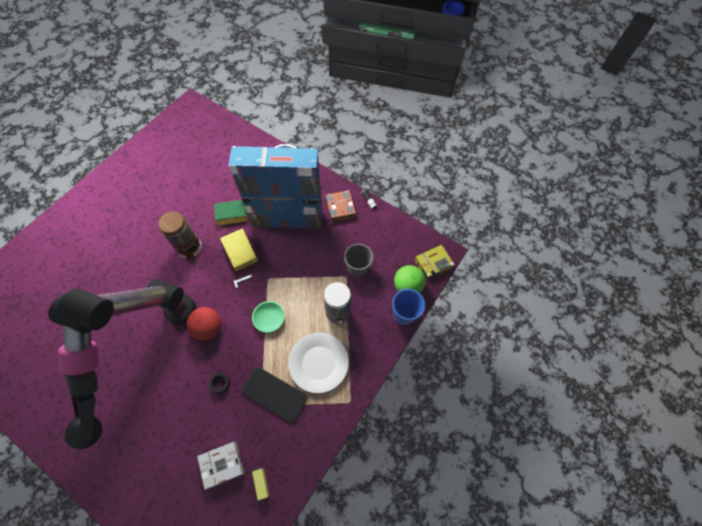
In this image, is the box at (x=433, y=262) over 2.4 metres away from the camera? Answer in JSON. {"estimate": false}
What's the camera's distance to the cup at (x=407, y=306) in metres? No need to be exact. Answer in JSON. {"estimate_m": 1.14}
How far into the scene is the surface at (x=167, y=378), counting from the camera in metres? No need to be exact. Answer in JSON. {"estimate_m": 1.05}
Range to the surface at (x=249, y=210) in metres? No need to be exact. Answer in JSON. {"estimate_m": 1.15}
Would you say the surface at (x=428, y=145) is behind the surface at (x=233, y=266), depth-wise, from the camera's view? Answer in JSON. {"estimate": true}
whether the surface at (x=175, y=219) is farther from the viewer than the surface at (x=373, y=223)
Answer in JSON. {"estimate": false}
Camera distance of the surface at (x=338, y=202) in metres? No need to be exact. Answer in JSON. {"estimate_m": 1.24}
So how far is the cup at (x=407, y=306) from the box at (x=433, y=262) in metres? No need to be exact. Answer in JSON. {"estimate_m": 0.14}
